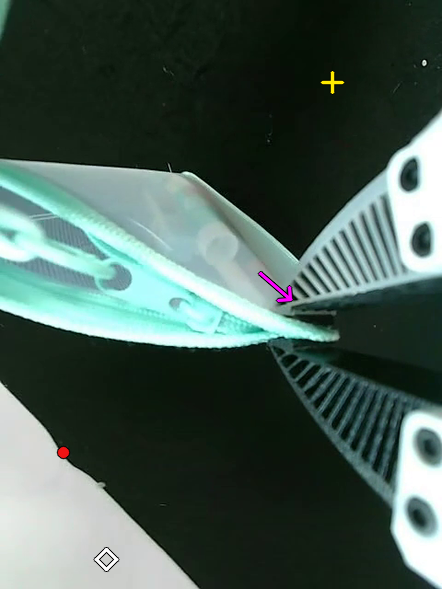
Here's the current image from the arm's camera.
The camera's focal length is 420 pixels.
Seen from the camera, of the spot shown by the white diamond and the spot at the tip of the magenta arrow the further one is the spot shown by the white diamond.
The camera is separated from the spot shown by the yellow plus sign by 0.252 meters.
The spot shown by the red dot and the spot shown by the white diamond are 0.105 meters apart.
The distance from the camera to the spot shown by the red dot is 0.316 meters.
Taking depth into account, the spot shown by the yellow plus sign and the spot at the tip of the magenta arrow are 0.189 meters apart.
